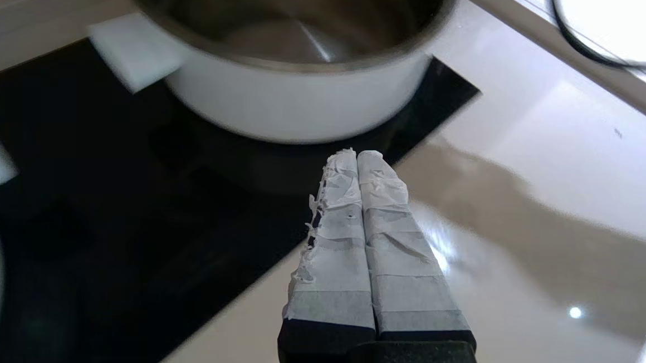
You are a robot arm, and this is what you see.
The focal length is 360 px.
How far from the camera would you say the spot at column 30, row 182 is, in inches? Its depth is about 13.0 inches.
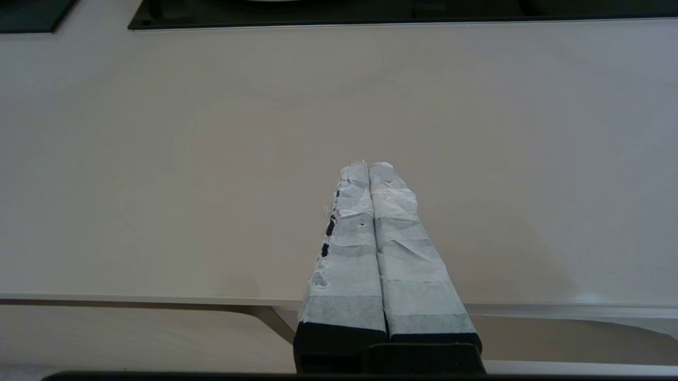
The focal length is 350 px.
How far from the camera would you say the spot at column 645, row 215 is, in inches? Its depth is about 9.4 inches.
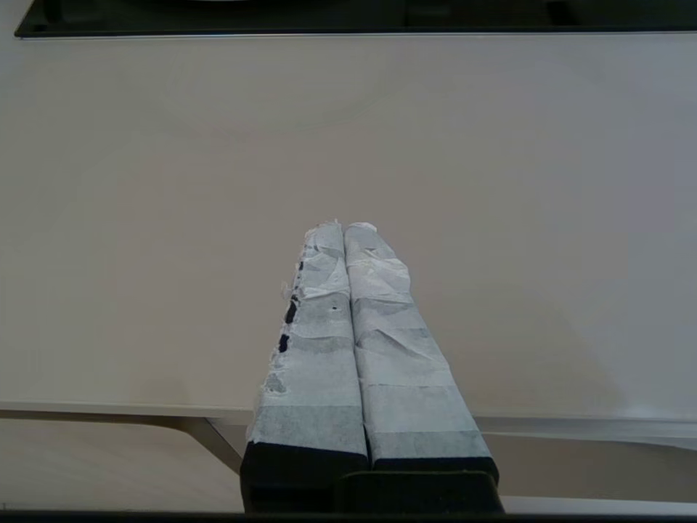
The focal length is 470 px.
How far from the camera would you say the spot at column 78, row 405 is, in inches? Its depth is about 8.2 inches.
